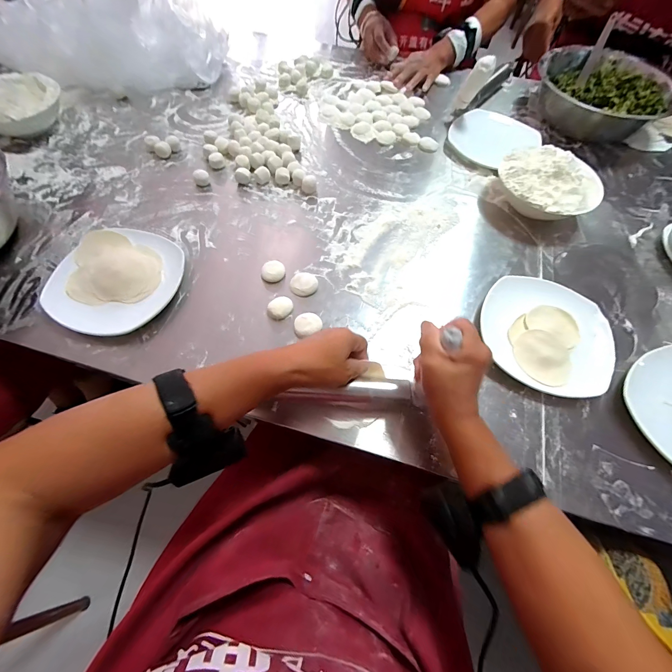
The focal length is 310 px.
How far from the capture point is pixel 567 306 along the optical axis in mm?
462

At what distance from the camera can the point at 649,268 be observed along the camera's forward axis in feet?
1.714

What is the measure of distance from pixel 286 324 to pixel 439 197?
1.246 ft

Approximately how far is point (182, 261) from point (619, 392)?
641mm

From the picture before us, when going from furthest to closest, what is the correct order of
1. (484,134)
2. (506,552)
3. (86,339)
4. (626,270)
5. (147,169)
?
(484,134), (147,169), (626,270), (86,339), (506,552)

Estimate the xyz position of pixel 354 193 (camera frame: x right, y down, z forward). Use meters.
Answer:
(0.035, -0.264, 0.577)

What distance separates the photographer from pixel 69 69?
64.9 centimetres

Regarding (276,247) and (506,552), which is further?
(276,247)

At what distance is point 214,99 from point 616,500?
3.276 feet

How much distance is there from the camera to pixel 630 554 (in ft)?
1.211

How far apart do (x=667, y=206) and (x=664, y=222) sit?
59 mm

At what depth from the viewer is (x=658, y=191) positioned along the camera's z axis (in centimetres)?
61.4

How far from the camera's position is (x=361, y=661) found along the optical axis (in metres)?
0.271

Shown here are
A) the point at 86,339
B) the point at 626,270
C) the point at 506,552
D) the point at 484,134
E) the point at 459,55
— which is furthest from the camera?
the point at 459,55

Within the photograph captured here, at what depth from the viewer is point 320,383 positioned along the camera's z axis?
1.044 ft

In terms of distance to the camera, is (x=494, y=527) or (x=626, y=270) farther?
(x=626, y=270)

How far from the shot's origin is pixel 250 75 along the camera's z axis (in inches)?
29.35

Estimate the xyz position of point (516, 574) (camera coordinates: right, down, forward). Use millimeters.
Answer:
(150, 199, 260)

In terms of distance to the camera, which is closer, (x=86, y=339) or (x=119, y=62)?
(x=86, y=339)

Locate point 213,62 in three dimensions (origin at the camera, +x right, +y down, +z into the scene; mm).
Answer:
(-264, -588, 669)

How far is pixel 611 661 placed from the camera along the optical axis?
0.210 metres

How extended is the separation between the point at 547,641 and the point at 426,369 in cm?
22.5

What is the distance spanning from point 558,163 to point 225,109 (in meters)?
0.669
